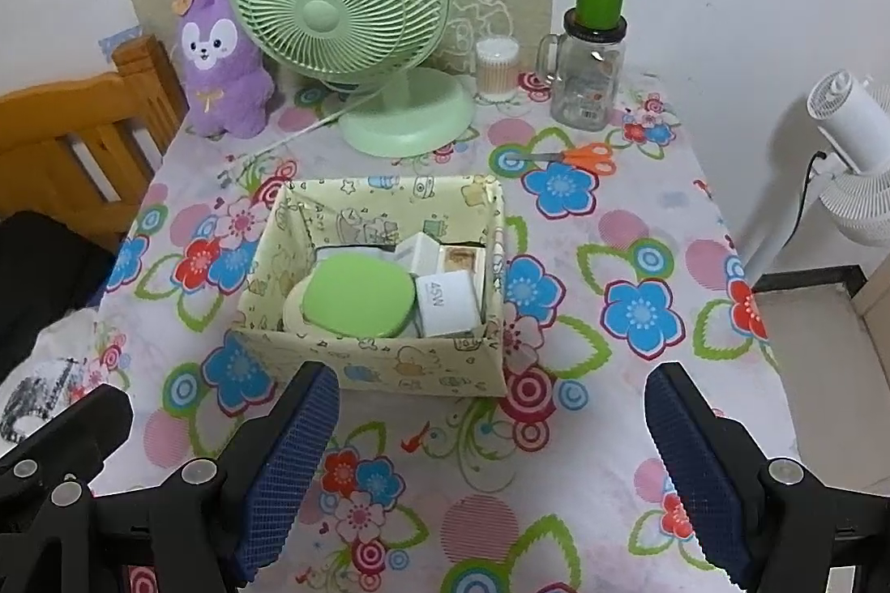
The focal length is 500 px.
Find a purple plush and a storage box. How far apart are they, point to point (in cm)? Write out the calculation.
Purple plush: at (226, 78), depth ≈ 54.4 cm
Storage box: at (379, 210), depth ≈ 43.1 cm
Offset in the image plane ≈ 29.6 cm
Depth offset = 54.4 - 43.1 = 11.3 cm
Distance = sqrt(offset in the image plane^2 + depth offset^2) = sqrt(29.6^2 + 11.3^2) = 31.7 cm
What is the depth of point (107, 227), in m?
0.807
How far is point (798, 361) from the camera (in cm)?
116.7
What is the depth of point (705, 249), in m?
0.488
